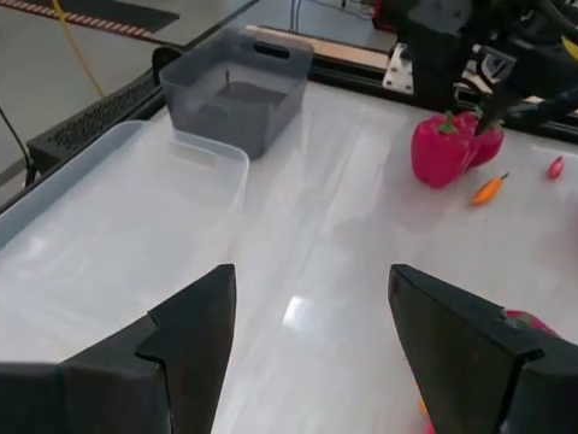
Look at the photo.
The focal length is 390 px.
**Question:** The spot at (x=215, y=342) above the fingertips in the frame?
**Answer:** No.

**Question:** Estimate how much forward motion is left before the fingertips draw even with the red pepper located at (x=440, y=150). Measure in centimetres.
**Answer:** Approximately 33.2 centimeters.

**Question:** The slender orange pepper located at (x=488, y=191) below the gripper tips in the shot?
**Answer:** No.

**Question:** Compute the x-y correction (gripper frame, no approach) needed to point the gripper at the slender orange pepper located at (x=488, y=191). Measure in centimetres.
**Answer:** 22.8 centimeters right, 6.3 centimeters down.

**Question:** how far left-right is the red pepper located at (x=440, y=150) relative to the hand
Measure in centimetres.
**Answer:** 16.6 centimeters right.

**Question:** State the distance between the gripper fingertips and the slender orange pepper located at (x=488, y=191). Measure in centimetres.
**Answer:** Approximately 40.9 centimeters.

